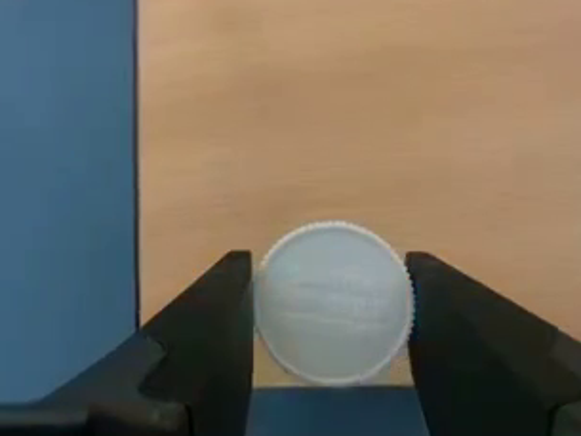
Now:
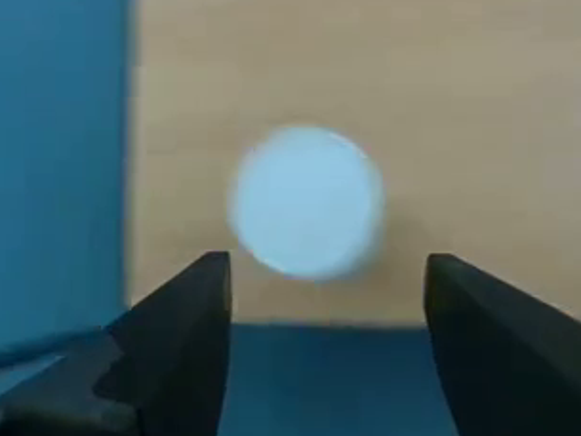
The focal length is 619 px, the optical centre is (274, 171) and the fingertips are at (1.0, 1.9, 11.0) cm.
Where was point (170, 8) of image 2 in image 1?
[166, 98]
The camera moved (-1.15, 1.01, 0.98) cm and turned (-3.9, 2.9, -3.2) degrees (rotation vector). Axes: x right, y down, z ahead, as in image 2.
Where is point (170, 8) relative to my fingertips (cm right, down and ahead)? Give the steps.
Match in image 1: (166, 98)
Lens distortion: small
Without the rotation = (166, 98) rotated by (3.9, -2.9, 3.2) degrees = (138, 47)
Shift in y = 47 - 8 = 39 px
Pixels from centre = 47 - 171 = -124 px
Depth = (focal length × move down - pixels from centre × move ahead) / shift = (619 × 1.01 - (-124) × 0.98) / 39 = (625.19 - (-121.52)) / 39 = 746.71 / 39 = 19.1 cm
Right of the camera = (x - centre x) × depth / focal length = (170 - 274) × 19.1 / 619 = -3.2 cm
Down from the camera = (y - centre y) × depth / focal length = (8 - 171) × 19.1 / 619 = -5.0 cm
From the fingertips = (right, down, depth) - fingertips = (-3.2, -5.0, 19.1) - (1.0, 1.9, 11.0) = (-4.2, -6.9, 8.1) cm
Between the fingers? no
